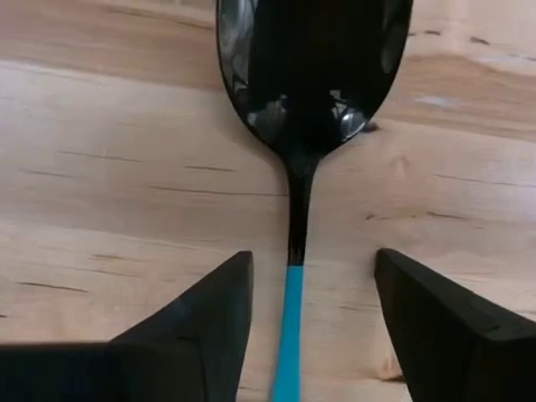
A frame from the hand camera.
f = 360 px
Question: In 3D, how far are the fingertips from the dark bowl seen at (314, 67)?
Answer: ~5.5 cm.

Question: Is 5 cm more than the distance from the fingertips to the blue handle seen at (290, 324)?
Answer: Yes.

